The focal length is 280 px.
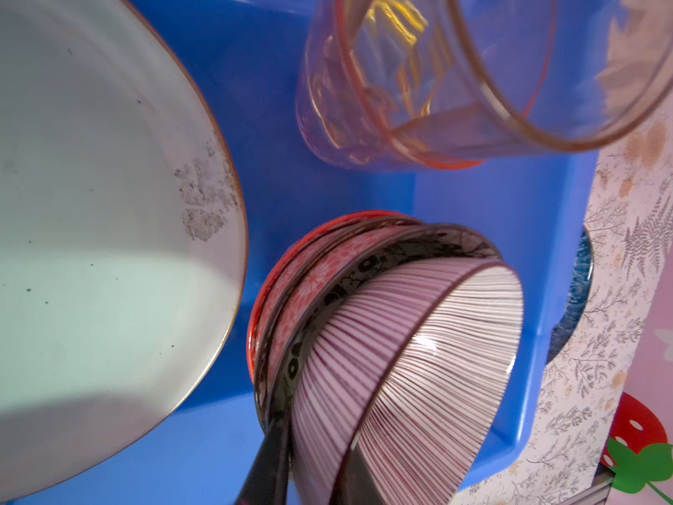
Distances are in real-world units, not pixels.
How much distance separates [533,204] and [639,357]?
0.547m

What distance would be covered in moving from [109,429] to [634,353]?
639mm

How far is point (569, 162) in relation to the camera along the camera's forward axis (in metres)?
0.135

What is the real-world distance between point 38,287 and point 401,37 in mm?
156

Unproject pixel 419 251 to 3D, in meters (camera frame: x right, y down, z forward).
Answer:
(0.028, 0.000, 0.100)

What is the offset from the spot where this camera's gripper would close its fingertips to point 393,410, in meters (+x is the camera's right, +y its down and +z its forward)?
(0.037, 0.018, 0.047)

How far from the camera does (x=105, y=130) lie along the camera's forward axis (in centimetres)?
10.6

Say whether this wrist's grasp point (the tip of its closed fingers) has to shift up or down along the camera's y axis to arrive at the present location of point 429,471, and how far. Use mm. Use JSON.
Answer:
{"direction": "down", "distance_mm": 38}

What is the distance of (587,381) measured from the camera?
16.07 inches

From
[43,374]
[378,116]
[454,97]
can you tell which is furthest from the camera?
[43,374]

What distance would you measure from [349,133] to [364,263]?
5.0 centimetres

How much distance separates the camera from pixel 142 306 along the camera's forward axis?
12.3 centimetres

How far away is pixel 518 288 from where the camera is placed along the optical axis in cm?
11.4

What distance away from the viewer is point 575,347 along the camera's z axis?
1.232 feet

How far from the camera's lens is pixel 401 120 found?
0.272 ft

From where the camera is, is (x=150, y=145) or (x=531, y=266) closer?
(x=150, y=145)

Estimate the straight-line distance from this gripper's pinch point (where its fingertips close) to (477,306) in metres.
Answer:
0.081

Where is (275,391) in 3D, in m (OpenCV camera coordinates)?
(-0.020, 0.042, 0.088)

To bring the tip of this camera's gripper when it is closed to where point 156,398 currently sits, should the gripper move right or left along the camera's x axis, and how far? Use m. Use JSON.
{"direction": "left", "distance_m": 0.077}

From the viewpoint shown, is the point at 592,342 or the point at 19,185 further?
the point at 592,342

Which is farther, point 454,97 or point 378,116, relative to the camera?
point 378,116

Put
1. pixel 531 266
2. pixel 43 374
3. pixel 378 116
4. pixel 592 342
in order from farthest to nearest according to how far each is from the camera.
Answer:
1. pixel 592 342
2. pixel 531 266
3. pixel 43 374
4. pixel 378 116

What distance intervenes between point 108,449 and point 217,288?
0.278 feet

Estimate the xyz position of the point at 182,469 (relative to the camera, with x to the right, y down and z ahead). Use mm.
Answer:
(-84, 110, 142)

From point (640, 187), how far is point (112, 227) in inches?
20.10

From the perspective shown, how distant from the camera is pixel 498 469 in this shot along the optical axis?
0.162m

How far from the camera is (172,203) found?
121mm
